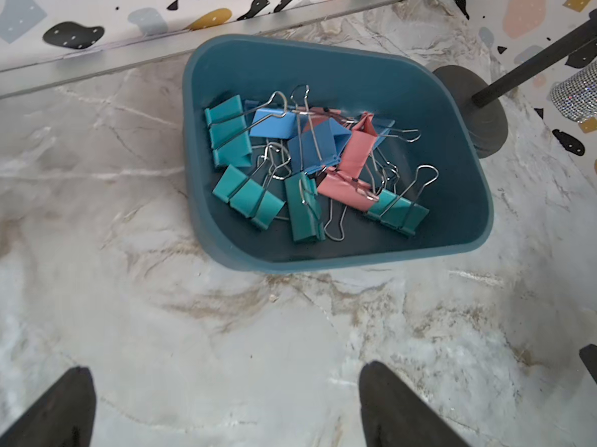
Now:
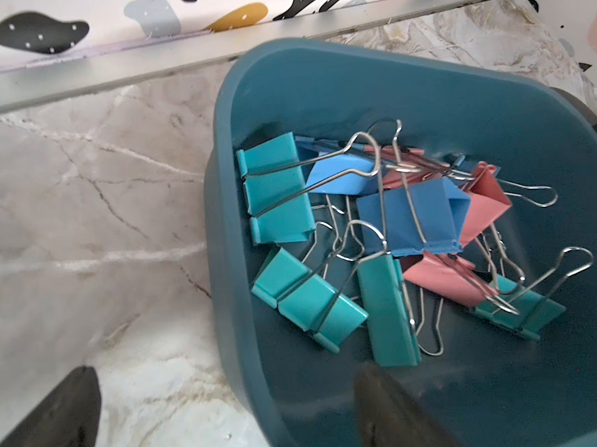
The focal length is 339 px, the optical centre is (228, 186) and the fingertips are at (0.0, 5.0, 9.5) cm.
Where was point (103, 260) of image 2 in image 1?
[120, 174]
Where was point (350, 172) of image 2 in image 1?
[269, 117]
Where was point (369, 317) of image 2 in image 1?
[288, 209]
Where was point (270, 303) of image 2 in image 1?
[224, 199]
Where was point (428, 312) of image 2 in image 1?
[335, 214]
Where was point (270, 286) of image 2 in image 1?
[224, 189]
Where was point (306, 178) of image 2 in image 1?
[248, 124]
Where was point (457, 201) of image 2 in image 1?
[341, 136]
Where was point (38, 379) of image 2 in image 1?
[86, 235]
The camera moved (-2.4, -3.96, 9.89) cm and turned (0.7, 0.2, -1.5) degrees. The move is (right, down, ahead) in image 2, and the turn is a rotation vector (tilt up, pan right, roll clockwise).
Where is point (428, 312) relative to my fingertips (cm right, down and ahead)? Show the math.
Match in image 1: (335, 214)
Lens distortion: small
Without the rotation = (335, 214) rotated by (-0.7, -0.2, 1.5) degrees = (333, 221)
Shift in x = 333 − 428 = -95 px
Pixels from centre = 333 − 228 = 105 px
Depth = (focal length × move right − pixels from centre × move ahead) / shift = (339 × (-2.4) − 105 × 9.89) / (-95) = (-813.6 − 1038.45) / (-95) = -1852.05 / (-95) = 19.5 cm
Right of the camera ≈ 11.5 cm
Down from the camera ≈ 6.8 cm
From the fingertips = (right, down, depth) − fingertips = (11.5, 6.8, 19.5) − (0.0, 5.0, 9.5) = (11.5, 1.8, 10.0) cm
Between the fingers? no
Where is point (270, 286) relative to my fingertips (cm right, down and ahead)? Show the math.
Match in image 1: (224, 189)
Lens distortion: small
Without the rotation = (224, 189) rotated by (-0.7, -0.2, 1.5) degrees = (223, 193)
Shift in y = 193 − 286 = -93 px
Pixels from centre = 193 − 186 = 7 px
Depth = (focal length × move down − pixels from centre × move ahead) / shift = (339 × (-3.96) − 7 × 9.89) / (-93) = (-1342.44 − 69.23) / (-93) = -1411.67 / (-93) = 15.2 cm
Right of the camera ≈ 1.9 cm
Down from the camera ≈ 4.2 cm
From the fingertips = (right, down, depth) − fingertips = (1.9, 4.2, 15.2) − (0.0, 5.0, 9.5) = (1.9, -0.8, 5.7) cm
Between the fingers? no
